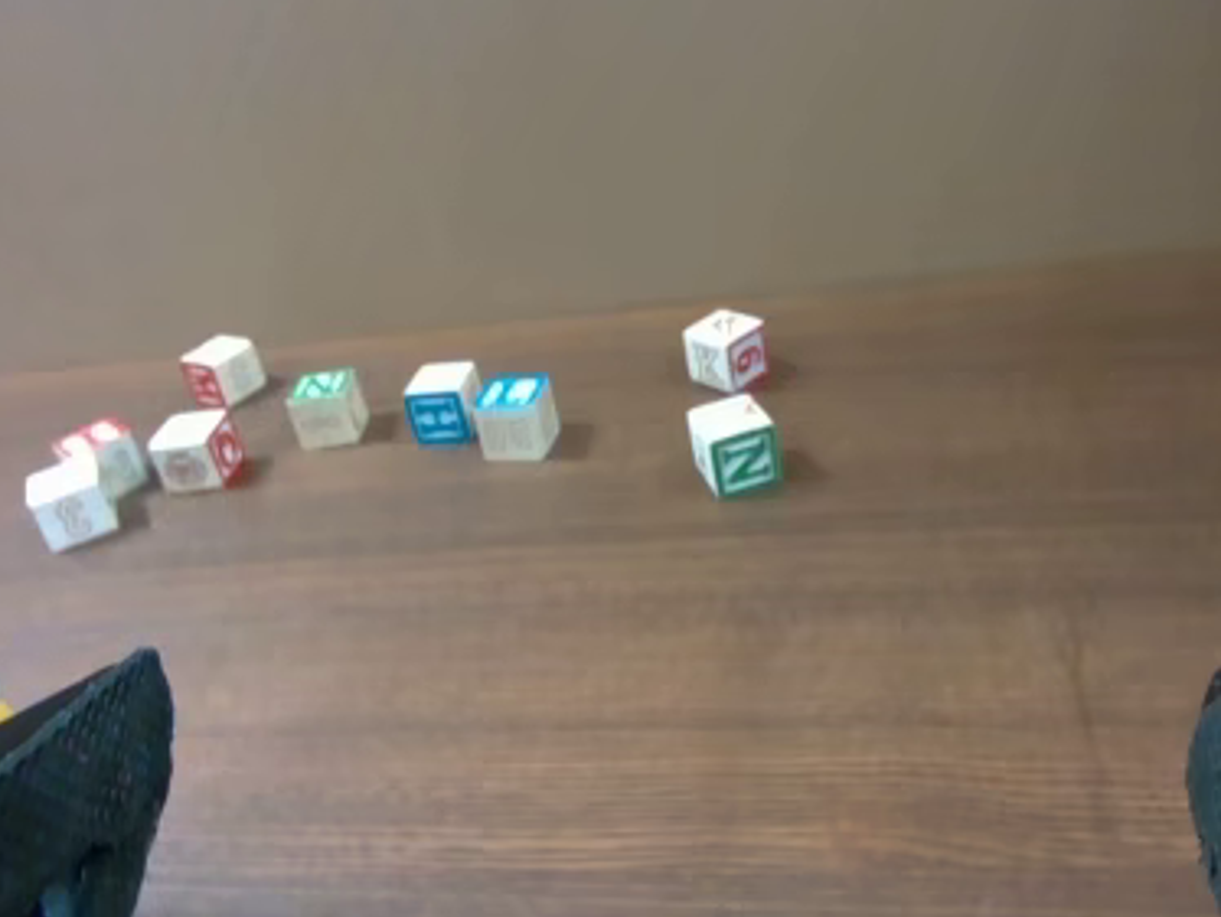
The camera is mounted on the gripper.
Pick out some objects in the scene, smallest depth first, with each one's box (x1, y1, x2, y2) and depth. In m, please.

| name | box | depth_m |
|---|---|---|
| white letter block | [689, 395, 784, 499] | 0.448 |
| white letter block | [26, 454, 118, 552] | 0.491 |
| white letter block | [477, 372, 562, 460] | 0.497 |
| white letter block | [150, 411, 245, 493] | 0.516 |
| white letter block | [682, 310, 767, 395] | 0.524 |
| white letter block | [405, 362, 480, 447] | 0.525 |
| white letter block | [52, 418, 150, 503] | 0.529 |
| white letter block | [287, 369, 369, 450] | 0.541 |
| white letter block | [183, 336, 264, 408] | 0.605 |

